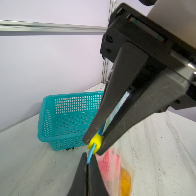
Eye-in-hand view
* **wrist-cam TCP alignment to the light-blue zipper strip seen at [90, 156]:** 0.1 cm right, 1.0 cm up
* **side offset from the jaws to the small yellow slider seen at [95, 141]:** 0.6 cm right
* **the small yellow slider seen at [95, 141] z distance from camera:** 8.8 cm
